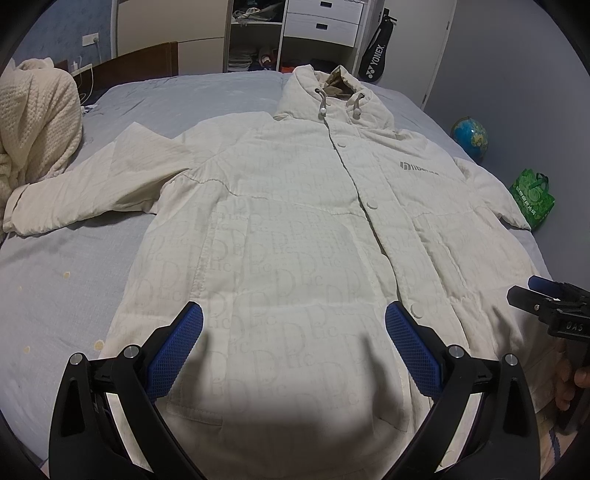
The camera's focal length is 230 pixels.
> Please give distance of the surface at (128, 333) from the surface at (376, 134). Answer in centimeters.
approximately 47.6 cm
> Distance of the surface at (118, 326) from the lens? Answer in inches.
approximately 4.5 in
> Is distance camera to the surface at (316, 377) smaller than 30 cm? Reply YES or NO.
YES
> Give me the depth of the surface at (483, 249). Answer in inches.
approximately 8.9 in
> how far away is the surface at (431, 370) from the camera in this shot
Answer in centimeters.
approximately 6.1 cm
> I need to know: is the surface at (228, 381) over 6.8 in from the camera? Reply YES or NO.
NO
